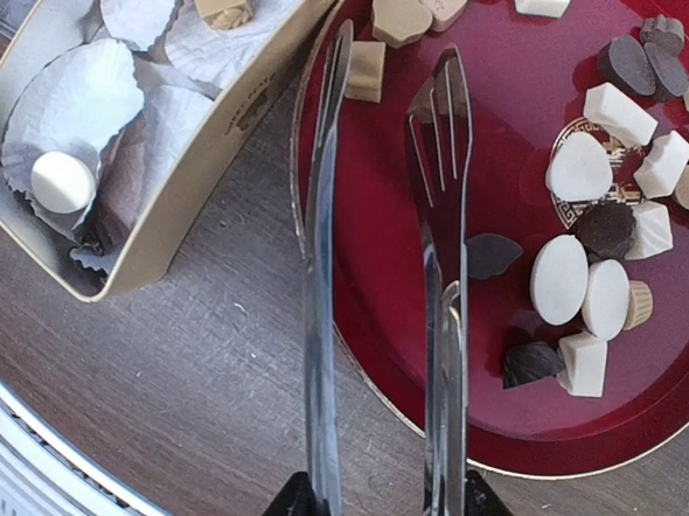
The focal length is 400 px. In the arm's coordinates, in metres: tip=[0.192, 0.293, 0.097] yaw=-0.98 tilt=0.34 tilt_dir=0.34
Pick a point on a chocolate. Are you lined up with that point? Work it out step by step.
Chocolate: pixel (624, 64)
Where the gripper would land: (371, 402)
Offset right in the image ≈ 0.128 m
Offset up in the image ≈ 0.154 m
Image right, in the arm's axes = (cos(yaw), sin(yaw)) = (cos(-0.98), sin(-0.98)) = (0.557, -0.830)
Image up, in the arm's axes = (-sin(yaw), cos(yaw)) = (0.830, 0.557)
Move = offset right × image right + offset up × image up = 0.128 × (0.557, -0.830) + 0.154 × (0.830, 0.557) = (0.199, -0.020) m
New position = tip + move = (0.192, 0.293) + (0.199, -0.020) = (0.391, 0.273) m
Distance to move = √(0.199² + (-0.020)²) = 0.200 m
Lined up (within 0.02 m)? 0.200 ≥ 0.02, so no
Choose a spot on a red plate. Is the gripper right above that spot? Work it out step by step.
Red plate: pixel (530, 69)
Where the gripper would land: (371, 402)
Offset right in the image ≈ 0.082 m
Offset up in the image ≈ 0.150 m
Image right, in the arm's axes = (cos(yaw), sin(yaw)) = (cos(-0.98), sin(-0.98)) = (0.557, -0.830)
Image up, in the arm's axes = (-sin(yaw), cos(yaw)) = (0.830, 0.557)
Move = offset right × image right + offset up × image up = 0.082 × (0.557, -0.830) + 0.150 × (0.830, 0.557) = (0.170, 0.015) m
New position = tip + move = (0.192, 0.293) + (0.170, 0.015) = (0.362, 0.308) m
Distance to move = √(0.170² + 0.015²) = 0.171 m
Lined up (within 0.02 m)? 0.171 ≥ 0.02, so no
